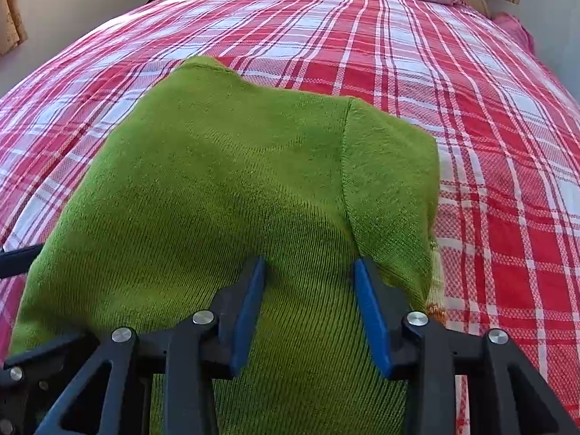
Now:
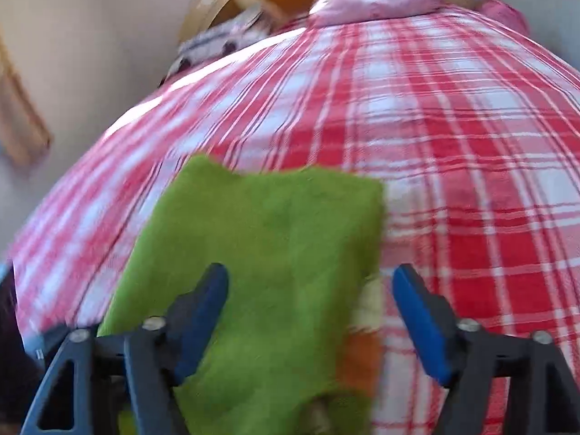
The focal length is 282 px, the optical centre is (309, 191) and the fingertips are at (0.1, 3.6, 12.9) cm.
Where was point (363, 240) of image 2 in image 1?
[430, 196]
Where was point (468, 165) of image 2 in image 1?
[503, 151]
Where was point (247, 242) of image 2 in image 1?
[268, 167]
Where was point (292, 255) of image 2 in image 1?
[341, 196]
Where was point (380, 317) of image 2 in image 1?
[445, 291]
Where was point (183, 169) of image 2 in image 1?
[173, 72]
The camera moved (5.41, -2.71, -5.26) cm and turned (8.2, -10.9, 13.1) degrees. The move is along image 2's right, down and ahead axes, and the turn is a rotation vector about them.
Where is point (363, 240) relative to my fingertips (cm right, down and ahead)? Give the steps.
Same point in image 1: (430, 196)
Lens distortion: small
Corrected for the turn = (430, 196) rotated by (-8.2, 10.9, -13.1) degrees = (503, 202)
Shift in x = 503 - 363 = 140 px
Pixels from centre = 503 - 309 = 194 px
Depth = (focal length * move right - pixels from centre * move ahead) / shift = (282 * 5.41 - 194 * (-5.26)) / 140 = (1525.62 - (-1020.44)) / 140 = 2546.06 / 140 = 18.2 cm
Right of the camera = (x - centre x) * depth / focal length = (363 - 309) * 18.2 / 282 = 3.5 cm
Down from the camera = (y - centre y) * depth / focal length = (240 - 191) * 18.2 / 282 = 3.2 cm
From the fingertips = (right, down, depth) - fingertips = (3.5, 3.2, 18.2) - (0.1, 3.6, 12.9) = (3.4, -0.4, 5.3) cm
If I closed now, would that point be between the fingertips? no
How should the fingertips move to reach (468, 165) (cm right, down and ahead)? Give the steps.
Same point in image 1: (503, 151)
Lens distortion: too large to triangulate
Estimated depth ~ 23.6 cm
Right of the camera ~ 15.1 cm
Down from the camera ~ -2.5 cm
From the fingertips = (right, down, depth) - fingertips = (15.1, -2.5, 23.6) - (0.1, 3.6, 12.9) = (15.0, -6.1, 10.7) cm
If I closed now, would that point be between the fingertips? no
